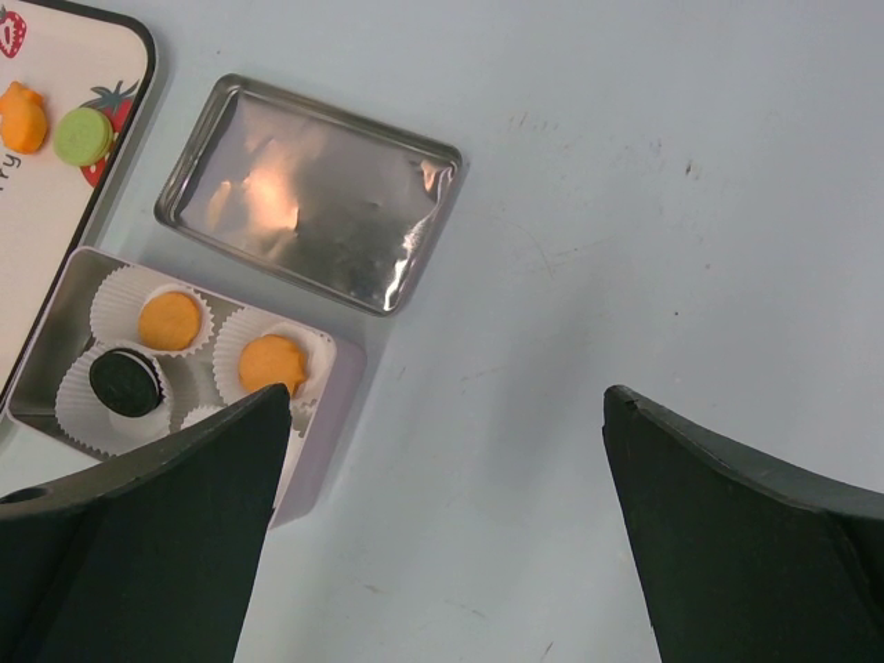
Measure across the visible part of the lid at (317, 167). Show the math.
Actual size ~ 12.0 cm
Opposite edges: (275, 274), (341, 110)
Apparent size = sqrt((341 - 275)**2 + (274 - 110)**2) = 177 px
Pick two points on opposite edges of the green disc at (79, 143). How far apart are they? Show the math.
Actual size ~ 4.4 cm
Opposite edges: (69, 164), (96, 111)
Apparent size = sqrt((96 - 69)**2 + (164 - 111)**2) = 59 px
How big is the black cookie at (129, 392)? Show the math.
Actual size ~ 4.5 cm
Opposite edges: (109, 351), (141, 416)
Apparent size = sqrt((141 - 109)**2 + (416 - 351)**2) = 72 px
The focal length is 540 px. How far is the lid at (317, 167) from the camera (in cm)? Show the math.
Depth = focal length * actual size / apparent size = 540 * 12.0 / 177 = 36.6 cm
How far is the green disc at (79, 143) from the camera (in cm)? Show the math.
Depth = focal length * actual size / apparent size = 540 * 4.4 / 59 = 40.3 cm
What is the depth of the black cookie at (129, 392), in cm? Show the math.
Depth = focal length * actual size / apparent size = 540 * 4.5 / 72 = 33.8 cm
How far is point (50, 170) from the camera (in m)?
0.40
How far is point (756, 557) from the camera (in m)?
0.07
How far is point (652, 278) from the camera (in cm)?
31.4
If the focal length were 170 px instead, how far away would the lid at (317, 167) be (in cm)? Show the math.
Depth = focal length * actual size / apparent size = 170 * 12.0 / 177 = 11.5 cm
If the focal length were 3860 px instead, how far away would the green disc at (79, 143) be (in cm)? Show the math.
Depth = focal length * actual size / apparent size = 3860 * 4.4 / 59 = 287.9 cm
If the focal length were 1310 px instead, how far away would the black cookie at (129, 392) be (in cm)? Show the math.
Depth = focal length * actual size / apparent size = 1310 * 4.5 / 72 = 81.9 cm
